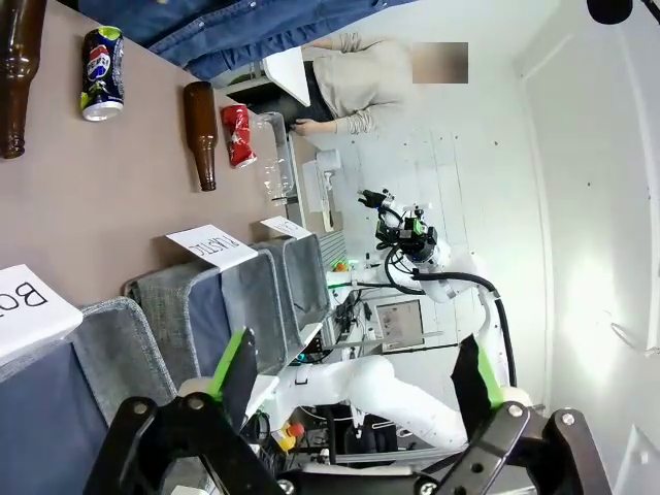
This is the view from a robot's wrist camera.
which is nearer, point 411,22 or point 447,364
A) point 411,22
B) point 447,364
A
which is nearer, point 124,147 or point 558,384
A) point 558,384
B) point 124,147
B
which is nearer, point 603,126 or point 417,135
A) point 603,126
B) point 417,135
A
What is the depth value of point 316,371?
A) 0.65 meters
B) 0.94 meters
B
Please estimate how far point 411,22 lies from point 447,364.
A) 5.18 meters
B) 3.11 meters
B
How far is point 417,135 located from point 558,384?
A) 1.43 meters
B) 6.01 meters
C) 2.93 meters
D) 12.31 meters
C
